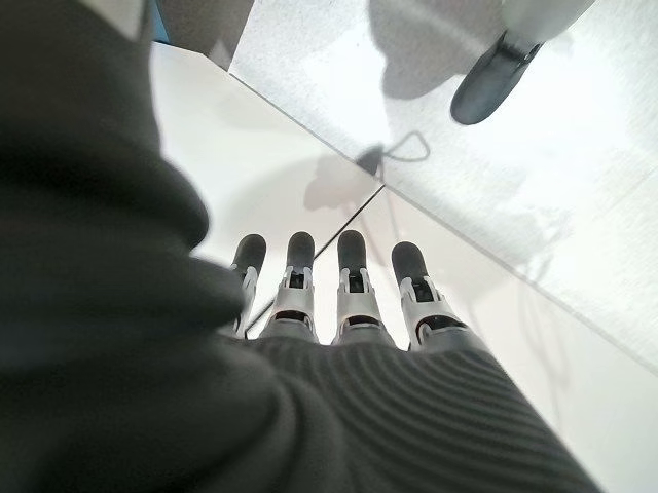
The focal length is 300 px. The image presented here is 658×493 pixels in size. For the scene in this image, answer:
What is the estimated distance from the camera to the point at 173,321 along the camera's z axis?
0.061m

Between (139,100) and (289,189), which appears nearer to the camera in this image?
(139,100)

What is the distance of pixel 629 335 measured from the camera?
1.655 ft

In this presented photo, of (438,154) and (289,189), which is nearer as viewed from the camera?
(289,189)

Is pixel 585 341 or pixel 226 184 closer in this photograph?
pixel 226 184

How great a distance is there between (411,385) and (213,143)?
0.342 meters

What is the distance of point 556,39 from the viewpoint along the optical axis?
0.434 meters

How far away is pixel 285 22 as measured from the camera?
568mm

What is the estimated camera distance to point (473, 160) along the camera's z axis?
0.523 metres

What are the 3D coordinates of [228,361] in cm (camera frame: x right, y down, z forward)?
(-1.5, 2.3, 6.1)

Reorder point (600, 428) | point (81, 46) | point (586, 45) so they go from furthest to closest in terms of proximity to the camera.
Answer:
1. point (586, 45)
2. point (600, 428)
3. point (81, 46)

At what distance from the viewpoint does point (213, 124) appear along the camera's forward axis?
1.256ft

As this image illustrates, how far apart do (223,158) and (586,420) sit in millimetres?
443

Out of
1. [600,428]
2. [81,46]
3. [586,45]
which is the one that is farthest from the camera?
[586,45]

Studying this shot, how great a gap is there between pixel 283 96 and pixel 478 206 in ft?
1.388

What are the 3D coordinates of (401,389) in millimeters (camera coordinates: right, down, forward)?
(20, 29, 62)

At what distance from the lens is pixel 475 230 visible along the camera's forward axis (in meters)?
0.553

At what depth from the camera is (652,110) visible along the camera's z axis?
16.28 inches

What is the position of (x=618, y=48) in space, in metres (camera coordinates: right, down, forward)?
(0.433, -0.276, 0.406)

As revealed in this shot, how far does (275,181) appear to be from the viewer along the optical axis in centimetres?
34.9

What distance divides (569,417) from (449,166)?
399 millimetres

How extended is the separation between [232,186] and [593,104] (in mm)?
533

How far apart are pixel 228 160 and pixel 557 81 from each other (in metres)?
0.495
